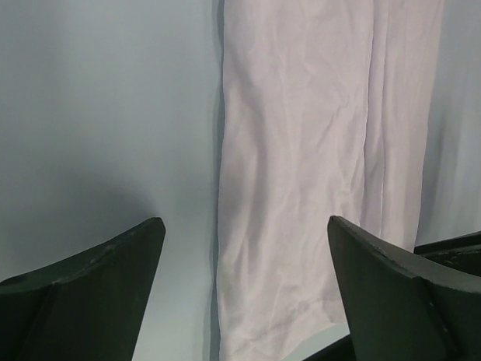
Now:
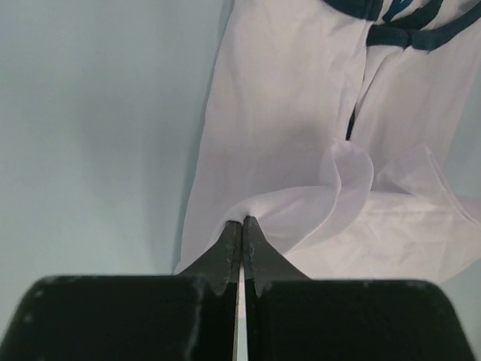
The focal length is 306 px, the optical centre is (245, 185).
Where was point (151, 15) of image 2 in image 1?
out of view
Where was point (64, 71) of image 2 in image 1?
out of view
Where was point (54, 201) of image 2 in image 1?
out of view
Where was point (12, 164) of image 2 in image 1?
out of view
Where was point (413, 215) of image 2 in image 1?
out of view
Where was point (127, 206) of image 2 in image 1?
out of view
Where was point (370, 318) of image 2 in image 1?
on the gripper
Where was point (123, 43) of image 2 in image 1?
out of view
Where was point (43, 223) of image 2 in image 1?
out of view
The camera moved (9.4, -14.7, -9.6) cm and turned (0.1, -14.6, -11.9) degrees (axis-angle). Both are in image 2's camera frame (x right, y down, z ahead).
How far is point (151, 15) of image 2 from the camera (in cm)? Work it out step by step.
Match in image 1: out of view, so can't triangulate
Estimated depth ≈ 19.5 cm
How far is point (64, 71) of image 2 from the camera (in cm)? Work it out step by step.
Match in image 1: out of view, so can't triangulate
Estimated depth ≈ 18.5 cm
